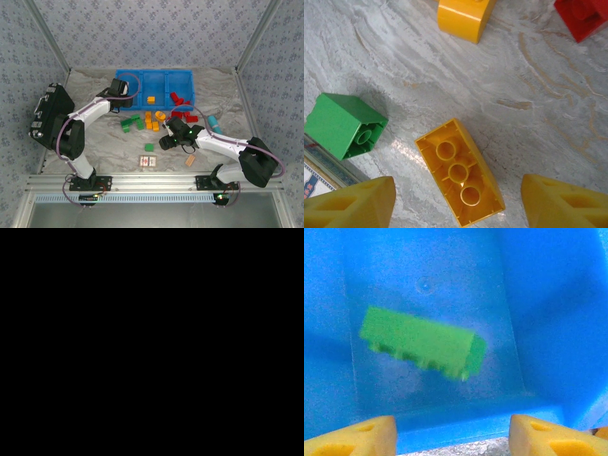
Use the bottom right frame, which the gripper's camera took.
sideways offset of the long green brick at (422, 341) from fingertips = 1.7 centimeters left.
vertical error from the tool axis to the long green brick at (422, 341), wrist view = 0.7 centimeters up.
